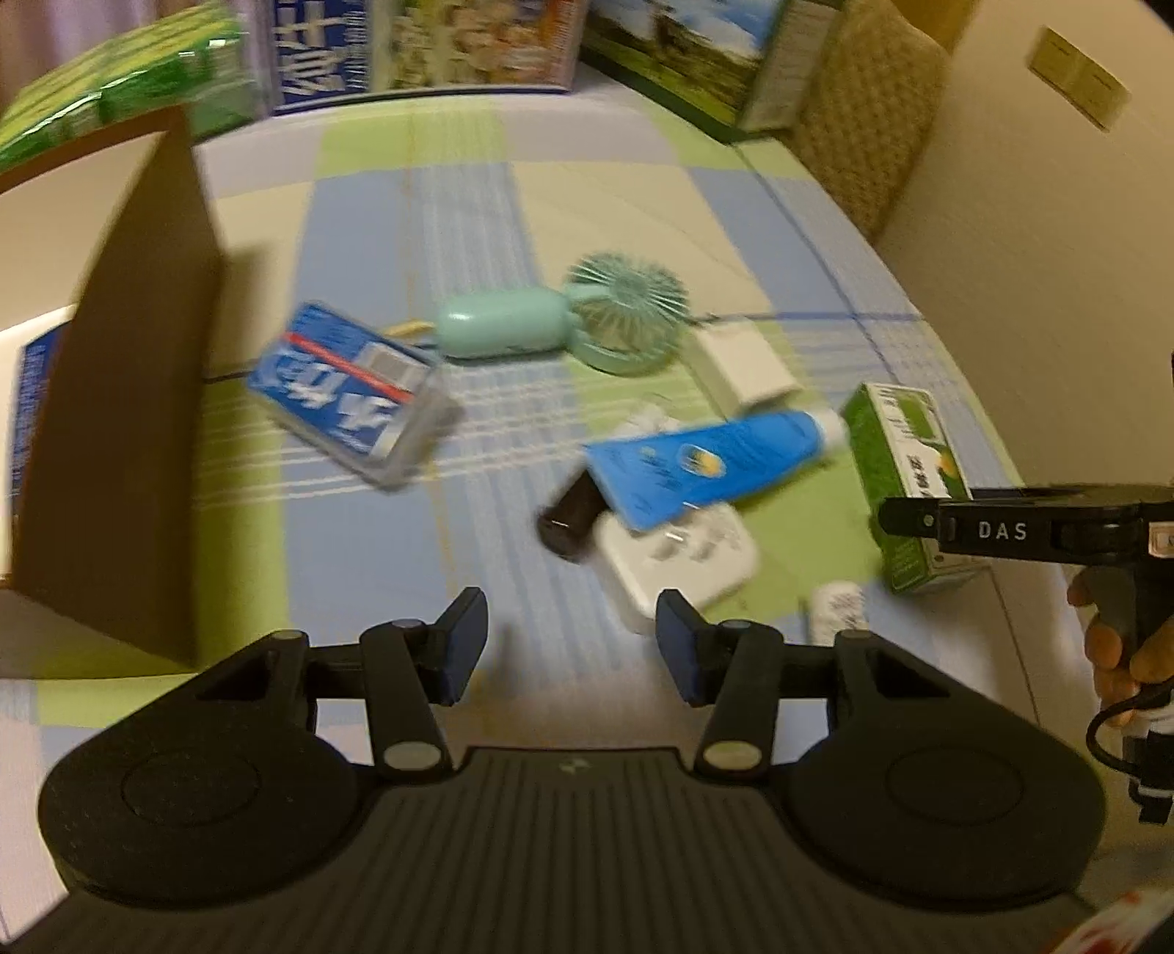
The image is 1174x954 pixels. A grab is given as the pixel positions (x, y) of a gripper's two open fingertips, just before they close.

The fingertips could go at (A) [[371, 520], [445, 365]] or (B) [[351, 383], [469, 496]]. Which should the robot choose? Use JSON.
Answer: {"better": "A", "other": "finger_hits_object"}

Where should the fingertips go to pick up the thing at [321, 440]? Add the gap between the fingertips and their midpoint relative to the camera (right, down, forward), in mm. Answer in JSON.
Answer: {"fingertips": [[346, 504], [461, 376]], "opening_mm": 81, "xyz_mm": [-74, -13, 233]}

